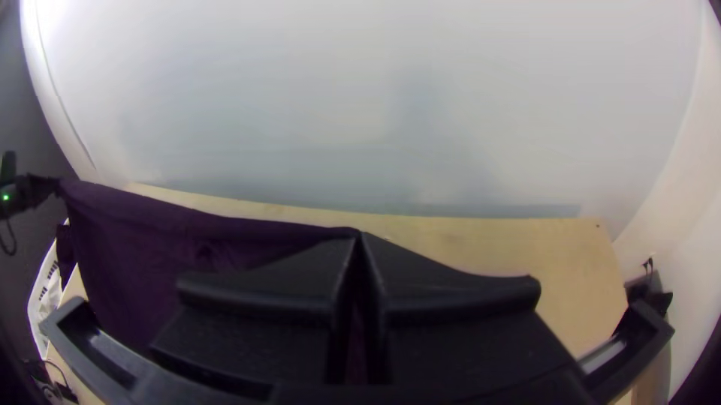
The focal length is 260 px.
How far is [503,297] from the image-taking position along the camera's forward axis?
0.122 feet

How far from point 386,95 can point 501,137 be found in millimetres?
181

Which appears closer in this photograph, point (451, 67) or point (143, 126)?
point (451, 67)

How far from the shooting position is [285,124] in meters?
0.385

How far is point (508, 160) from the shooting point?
362 mm

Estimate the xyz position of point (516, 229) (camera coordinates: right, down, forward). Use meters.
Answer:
(0.246, 0.092, 0.348)

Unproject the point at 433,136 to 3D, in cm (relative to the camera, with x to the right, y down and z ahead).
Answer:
(10.4, -5.1, 35.9)

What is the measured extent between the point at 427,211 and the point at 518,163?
184mm

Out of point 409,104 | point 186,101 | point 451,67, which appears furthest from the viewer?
point 186,101

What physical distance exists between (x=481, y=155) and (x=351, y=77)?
0.225 meters

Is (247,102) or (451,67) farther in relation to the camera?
(247,102)

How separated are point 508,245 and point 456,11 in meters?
0.329

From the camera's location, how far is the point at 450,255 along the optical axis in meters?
0.339

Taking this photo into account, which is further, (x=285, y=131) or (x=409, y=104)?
(x=285, y=131)

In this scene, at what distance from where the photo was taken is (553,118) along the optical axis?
30.0 centimetres

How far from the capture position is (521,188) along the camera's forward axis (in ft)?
1.286

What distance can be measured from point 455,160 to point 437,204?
0.323 feet

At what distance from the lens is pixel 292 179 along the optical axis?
459mm

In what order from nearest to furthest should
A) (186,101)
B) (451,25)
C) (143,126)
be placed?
(451,25) → (186,101) → (143,126)

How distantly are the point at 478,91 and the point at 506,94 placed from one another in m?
0.041

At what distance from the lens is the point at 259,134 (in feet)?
1.327

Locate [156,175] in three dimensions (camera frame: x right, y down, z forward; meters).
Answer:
(-0.550, 0.010, 0.534)

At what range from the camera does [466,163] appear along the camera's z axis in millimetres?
380
